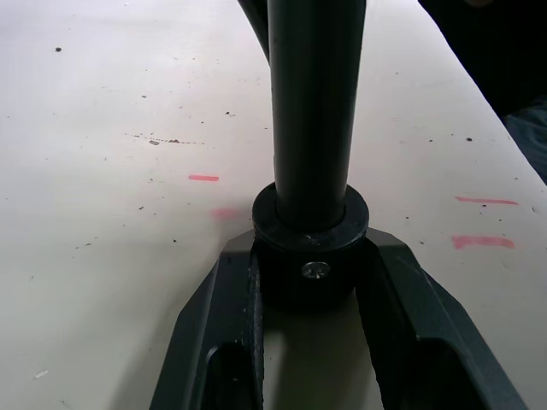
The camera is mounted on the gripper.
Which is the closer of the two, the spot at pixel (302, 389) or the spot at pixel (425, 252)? It's the spot at pixel (302, 389).
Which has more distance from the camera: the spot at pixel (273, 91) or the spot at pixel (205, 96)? The spot at pixel (205, 96) is farther.
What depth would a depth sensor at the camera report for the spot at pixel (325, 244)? It's about 7.3cm away.
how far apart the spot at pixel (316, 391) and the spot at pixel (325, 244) Approximately 3.5cm.
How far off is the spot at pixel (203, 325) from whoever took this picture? Close to 6.1cm.
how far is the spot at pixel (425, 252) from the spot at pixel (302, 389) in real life They're about 5.5cm apart.
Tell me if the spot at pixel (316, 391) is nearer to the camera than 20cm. Yes.
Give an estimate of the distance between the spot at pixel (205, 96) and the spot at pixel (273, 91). They're about 10.1cm apart.
